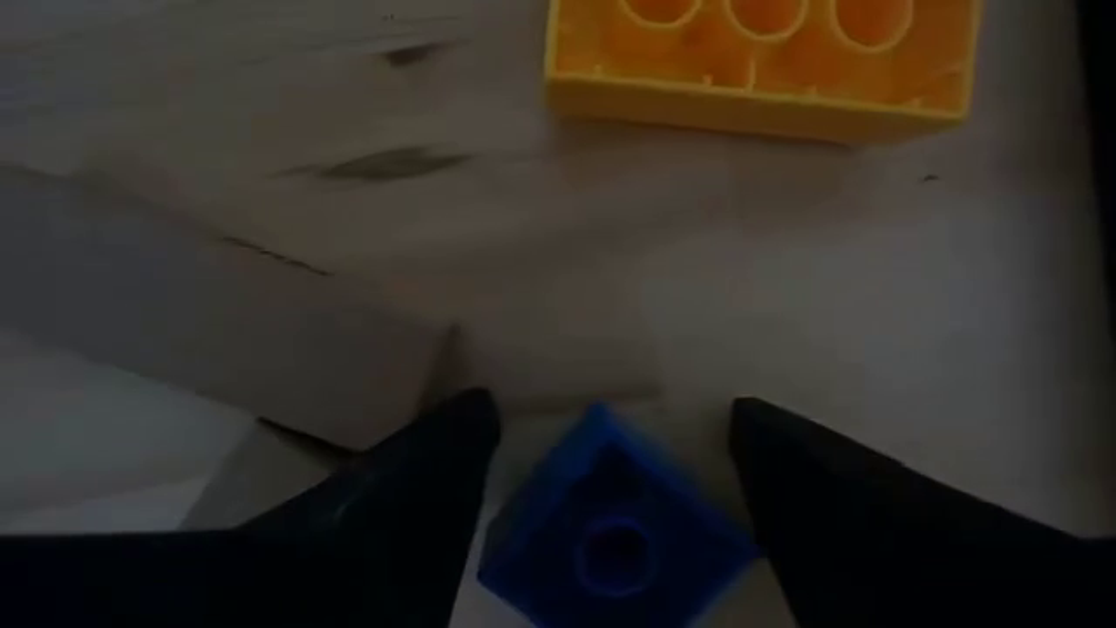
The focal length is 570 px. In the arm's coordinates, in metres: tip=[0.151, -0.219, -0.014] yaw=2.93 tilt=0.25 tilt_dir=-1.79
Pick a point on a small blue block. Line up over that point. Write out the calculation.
Small blue block: at (614, 552)
Going straight down, the gripper lands at: (617, 413)
Error right in the picture: about -0.002 m
Error up in the picture: about -0.018 m
Picture right, in the arm's axes = (cos(yaw), sin(yaw)) = (cos(2.93), sin(2.93)) = (-0.978, 0.210)
Picture up, in the arm's axes = (-sin(yaw), cos(yaw)) = (-0.210, -0.978)
Move = error right * picture right + error up * picture up = -0.002 * (-0.978, 0.210) + (-0.018) * (-0.210, -0.978) = (0.006, 0.017) m
New position = tip + move = (0.151, -0.219) + (0.006, 0.017) = (0.157, -0.202) m
Length of the move = sqrt(0.006^2 + 0.017^2) = 0.018 m
Lined up already (within 0.02 m)? 0.018 < 0.02, so yes
